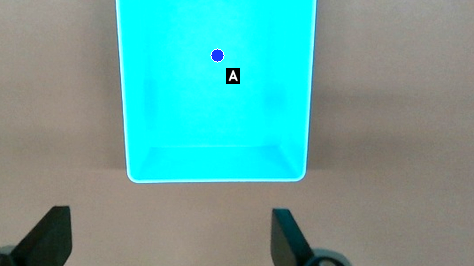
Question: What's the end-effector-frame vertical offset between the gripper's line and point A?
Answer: up: 73 mm

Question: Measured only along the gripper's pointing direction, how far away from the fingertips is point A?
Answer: 326 mm

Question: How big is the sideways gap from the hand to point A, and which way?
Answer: right: 42 mm

